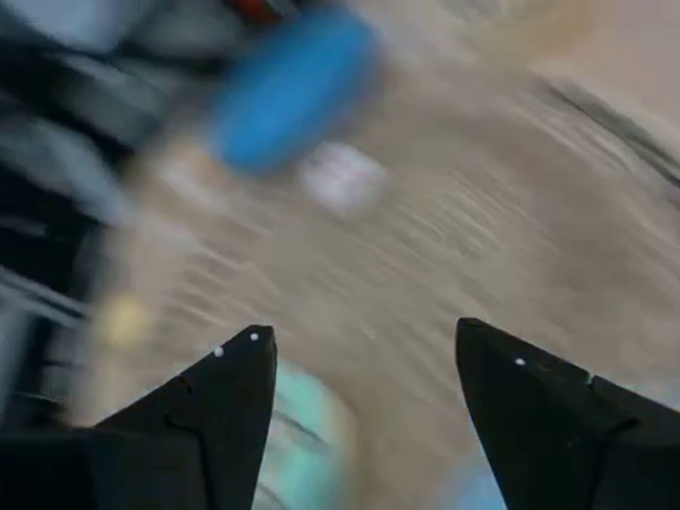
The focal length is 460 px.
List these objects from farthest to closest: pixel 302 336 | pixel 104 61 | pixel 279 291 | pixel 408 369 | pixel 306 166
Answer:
pixel 104 61
pixel 306 166
pixel 279 291
pixel 302 336
pixel 408 369

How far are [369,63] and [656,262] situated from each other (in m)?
0.32

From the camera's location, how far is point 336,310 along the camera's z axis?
27.6cm

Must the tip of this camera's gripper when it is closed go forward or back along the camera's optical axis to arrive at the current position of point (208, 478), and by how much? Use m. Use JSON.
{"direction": "back", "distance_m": 0.049}

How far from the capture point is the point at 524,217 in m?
0.24

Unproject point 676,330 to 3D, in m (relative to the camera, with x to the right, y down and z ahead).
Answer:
(0.122, 0.028, 0.170)

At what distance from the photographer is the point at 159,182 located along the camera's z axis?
63.4 cm

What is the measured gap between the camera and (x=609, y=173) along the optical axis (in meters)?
0.22

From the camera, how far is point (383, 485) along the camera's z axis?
199mm

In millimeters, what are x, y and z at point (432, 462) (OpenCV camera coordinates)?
(39, 87, 193)

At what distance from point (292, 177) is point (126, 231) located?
320mm

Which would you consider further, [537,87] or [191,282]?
[191,282]

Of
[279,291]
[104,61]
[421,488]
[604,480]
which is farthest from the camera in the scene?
[104,61]

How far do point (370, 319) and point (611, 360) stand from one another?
4.64 inches

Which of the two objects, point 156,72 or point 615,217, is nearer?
point 615,217

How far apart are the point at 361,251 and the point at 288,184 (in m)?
0.13

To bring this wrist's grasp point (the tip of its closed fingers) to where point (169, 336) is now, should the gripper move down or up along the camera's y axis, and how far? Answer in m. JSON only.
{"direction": "down", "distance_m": 0.047}

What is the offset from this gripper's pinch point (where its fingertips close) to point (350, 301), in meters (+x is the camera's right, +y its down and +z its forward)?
(-0.001, 0.007, 0.164)

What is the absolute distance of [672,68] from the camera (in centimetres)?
24.2

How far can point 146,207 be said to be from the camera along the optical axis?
1.992ft

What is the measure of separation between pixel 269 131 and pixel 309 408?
1.108 ft

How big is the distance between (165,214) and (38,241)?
0.35 metres

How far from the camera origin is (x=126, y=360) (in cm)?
40.3

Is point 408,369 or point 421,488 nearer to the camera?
point 421,488

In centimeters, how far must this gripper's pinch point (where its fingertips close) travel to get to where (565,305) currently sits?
12.7

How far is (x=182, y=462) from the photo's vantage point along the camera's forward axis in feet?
0.17

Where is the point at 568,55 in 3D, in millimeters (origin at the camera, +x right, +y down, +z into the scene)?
(141, -123, 291)
